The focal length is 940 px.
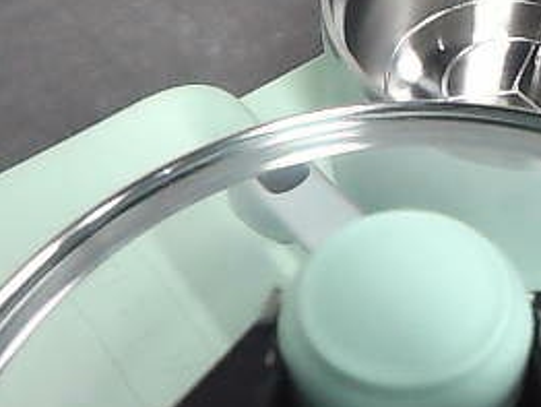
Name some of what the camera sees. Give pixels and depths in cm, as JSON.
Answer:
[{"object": "open mint-green cylindrical steamer", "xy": [531, 15], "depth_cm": 39.8}]

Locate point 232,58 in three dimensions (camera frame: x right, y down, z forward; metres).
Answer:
(-0.021, -0.079, 0.518)

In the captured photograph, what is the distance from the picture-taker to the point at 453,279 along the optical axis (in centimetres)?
11.0

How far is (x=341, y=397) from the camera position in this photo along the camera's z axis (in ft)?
0.343

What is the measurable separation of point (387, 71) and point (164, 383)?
152 millimetres

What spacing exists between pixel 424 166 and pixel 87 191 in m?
0.130

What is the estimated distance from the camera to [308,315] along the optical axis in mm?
110

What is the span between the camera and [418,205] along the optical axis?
0.331 m

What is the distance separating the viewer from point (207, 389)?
100mm

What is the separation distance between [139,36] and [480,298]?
1.482ft

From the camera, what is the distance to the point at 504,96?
1.277 feet

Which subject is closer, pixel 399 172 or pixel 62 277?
pixel 62 277

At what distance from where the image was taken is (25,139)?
0.498m

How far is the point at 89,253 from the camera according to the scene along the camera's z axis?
168 millimetres

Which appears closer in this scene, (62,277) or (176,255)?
(62,277)

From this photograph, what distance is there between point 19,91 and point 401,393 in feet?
1.466

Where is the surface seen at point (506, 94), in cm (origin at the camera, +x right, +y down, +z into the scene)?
(10.0, -4.6, 39.0)

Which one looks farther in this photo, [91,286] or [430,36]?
[430,36]
